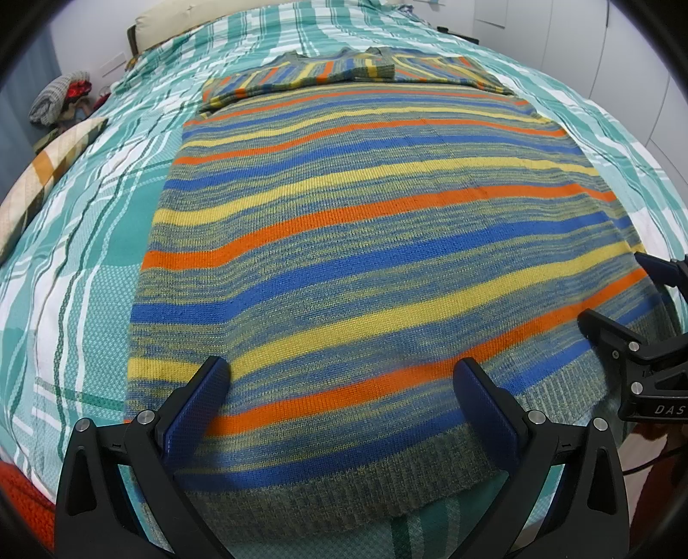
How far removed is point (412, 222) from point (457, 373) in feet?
0.22

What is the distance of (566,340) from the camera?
0.09 m

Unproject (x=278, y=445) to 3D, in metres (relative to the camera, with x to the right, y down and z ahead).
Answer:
(-0.021, 0.054, 0.076)

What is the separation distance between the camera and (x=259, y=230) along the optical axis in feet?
0.38

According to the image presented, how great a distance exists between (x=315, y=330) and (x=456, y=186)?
0.338 feet

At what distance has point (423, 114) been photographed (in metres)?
0.17

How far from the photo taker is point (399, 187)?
12.5 centimetres

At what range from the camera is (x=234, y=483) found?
0.07m

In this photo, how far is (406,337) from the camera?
92 mm

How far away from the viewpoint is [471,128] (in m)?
0.16

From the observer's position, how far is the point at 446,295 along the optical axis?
0.10m

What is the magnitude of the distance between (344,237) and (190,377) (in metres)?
0.09

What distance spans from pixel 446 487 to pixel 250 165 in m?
0.19

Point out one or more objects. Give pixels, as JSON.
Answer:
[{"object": "bed", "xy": [86, 301]}]

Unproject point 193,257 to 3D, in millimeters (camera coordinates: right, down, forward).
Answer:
(-69, -13, 111)

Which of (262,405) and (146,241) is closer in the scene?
(262,405)

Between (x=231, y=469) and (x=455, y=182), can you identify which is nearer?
(x=231, y=469)
